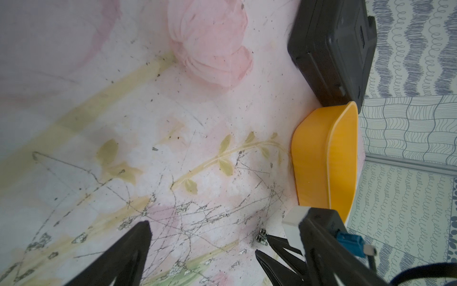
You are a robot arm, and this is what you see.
how to center the jaws on the black tool case at [331, 49]? left or right, up or down, how much
I need it in cm. No need to be exact. Answer in JSON. Count right and up as positive.

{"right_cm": 14, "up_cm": 9}

If I'm looking through this camera, how far away is the black tool case at [331, 49]? I need it in cm. No need to be exact. Answer in JSON.

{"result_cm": 22}

